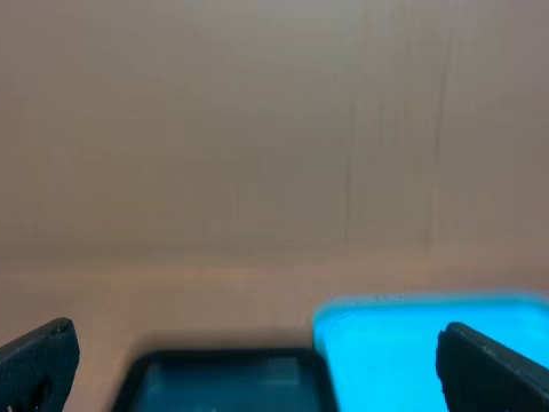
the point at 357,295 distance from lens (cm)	58.5
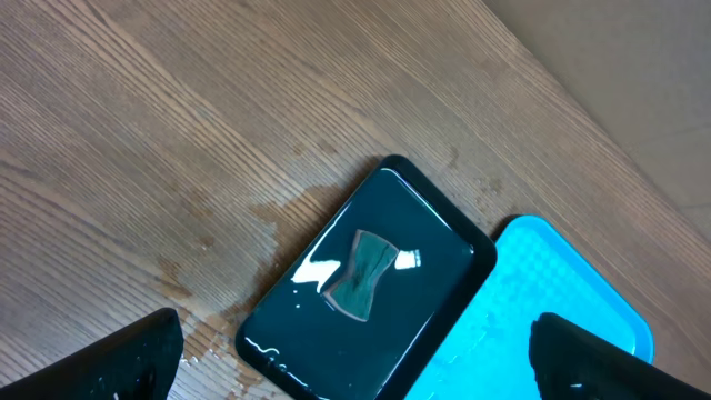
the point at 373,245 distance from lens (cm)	42.7
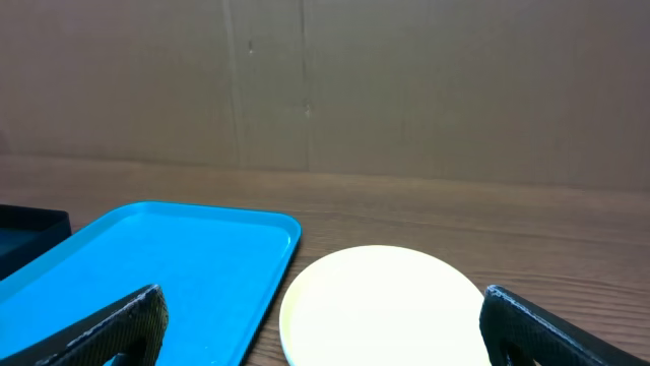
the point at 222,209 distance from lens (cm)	48.3
